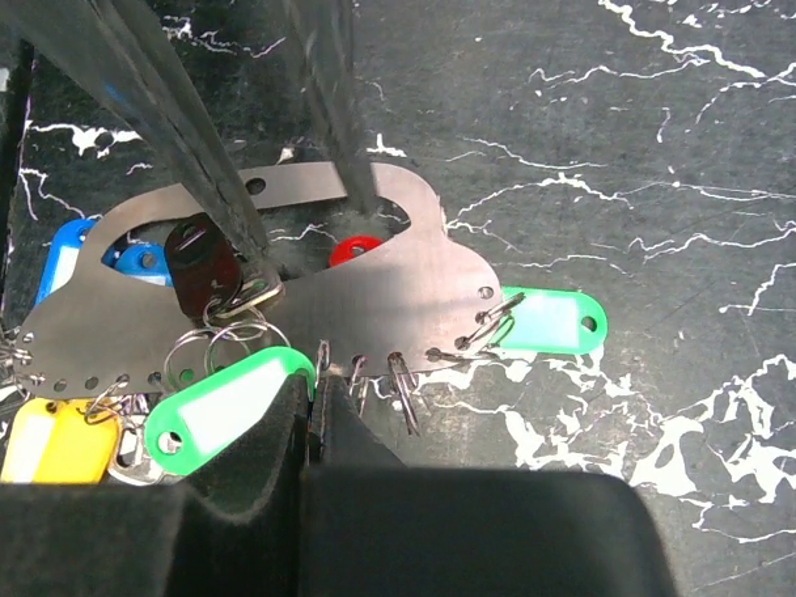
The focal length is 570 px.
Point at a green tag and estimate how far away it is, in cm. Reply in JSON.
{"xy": [202, 418], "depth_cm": 14.9}
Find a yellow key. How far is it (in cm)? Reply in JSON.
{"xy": [59, 444], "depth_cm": 19.1}
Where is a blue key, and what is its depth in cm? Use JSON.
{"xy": [140, 262], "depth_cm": 19.9}
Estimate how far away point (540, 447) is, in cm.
19.8
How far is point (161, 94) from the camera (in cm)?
9.9
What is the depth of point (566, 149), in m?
0.20
